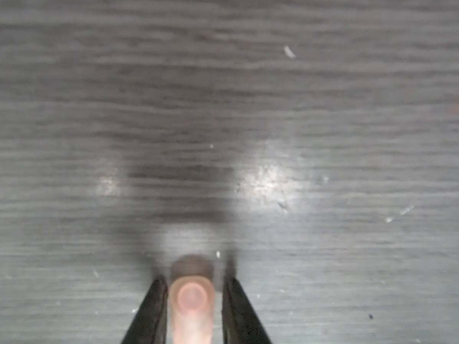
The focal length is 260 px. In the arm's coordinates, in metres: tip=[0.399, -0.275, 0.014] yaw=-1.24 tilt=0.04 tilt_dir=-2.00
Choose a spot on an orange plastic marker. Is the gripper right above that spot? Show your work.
Orange plastic marker: at (193, 289)
Going straight down, the gripper lands at: (191, 297)
Gap right in the image: about 0.000 m
Gap up in the image: about 0.007 m
Image right, in the arm's axes = (cos(yaw), sin(yaw)) = (cos(-1.24), sin(-1.24)) = (0.325, -0.946)
Image up, in the arm's axes = (-sin(yaw), cos(yaw)) = (0.946, 0.325)
Move = gap right * image right + gap up * image up = 0.000 * (0.325, -0.946) + 0.007 * (0.946, 0.325) = (0.007, 0.002) m
Target = tip + move = (0.399, -0.275) + (0.007, 0.002) = (0.406, -0.273) m
Length of the move = sqrt(0.007^2 + 0.002^2) = 0.007 m
Lined up (within 0.02 m)? 0.007 < 0.02, so yes
